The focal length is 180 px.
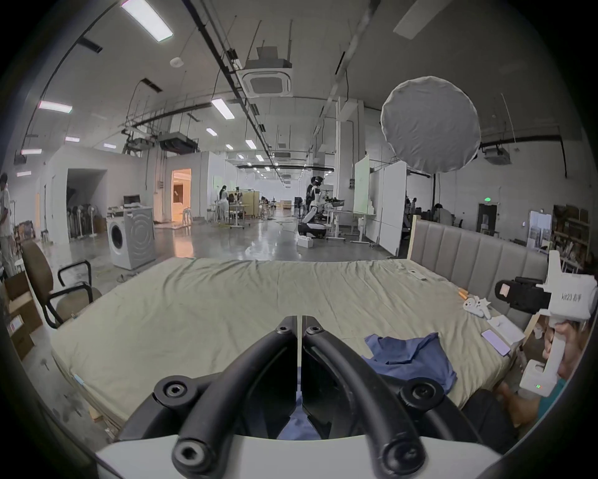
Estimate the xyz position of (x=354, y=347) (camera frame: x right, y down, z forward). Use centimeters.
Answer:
(17.1, 33.3, 47.0)

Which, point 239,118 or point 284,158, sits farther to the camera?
point 284,158

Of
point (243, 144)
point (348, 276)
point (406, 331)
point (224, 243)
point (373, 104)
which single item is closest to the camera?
point (406, 331)

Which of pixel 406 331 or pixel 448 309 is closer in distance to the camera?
pixel 406 331

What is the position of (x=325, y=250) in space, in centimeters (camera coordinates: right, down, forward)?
(50.1, 20.3, 334.8)

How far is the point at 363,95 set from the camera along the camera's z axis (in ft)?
15.485

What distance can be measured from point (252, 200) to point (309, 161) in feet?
10.300

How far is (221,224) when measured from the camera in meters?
5.738

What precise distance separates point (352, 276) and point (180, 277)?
1.003 meters

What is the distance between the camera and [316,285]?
0.896 m

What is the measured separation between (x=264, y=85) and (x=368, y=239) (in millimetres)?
4334

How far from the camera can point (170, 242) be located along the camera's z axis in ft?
11.374

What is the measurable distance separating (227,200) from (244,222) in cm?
109.4

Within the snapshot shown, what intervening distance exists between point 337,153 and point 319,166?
1518mm

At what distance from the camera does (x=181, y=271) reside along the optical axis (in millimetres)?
917

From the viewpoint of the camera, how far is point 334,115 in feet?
19.536

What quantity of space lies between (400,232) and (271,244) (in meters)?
2.582

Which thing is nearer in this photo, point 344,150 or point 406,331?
point 406,331

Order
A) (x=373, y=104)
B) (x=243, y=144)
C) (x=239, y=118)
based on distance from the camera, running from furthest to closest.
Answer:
(x=243, y=144) → (x=239, y=118) → (x=373, y=104)

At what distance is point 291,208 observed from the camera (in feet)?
24.655

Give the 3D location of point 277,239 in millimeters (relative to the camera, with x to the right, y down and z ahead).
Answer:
(-519, -22, 4286)

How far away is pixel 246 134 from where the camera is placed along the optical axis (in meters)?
6.598

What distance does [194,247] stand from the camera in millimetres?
3260
